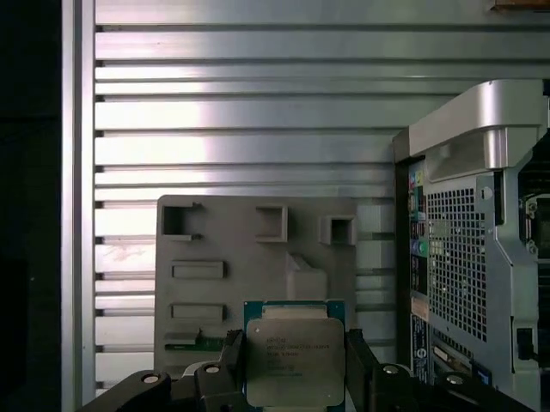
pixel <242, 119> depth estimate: 38 cm.
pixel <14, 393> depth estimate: 117 cm.
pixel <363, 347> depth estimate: 14 cm.
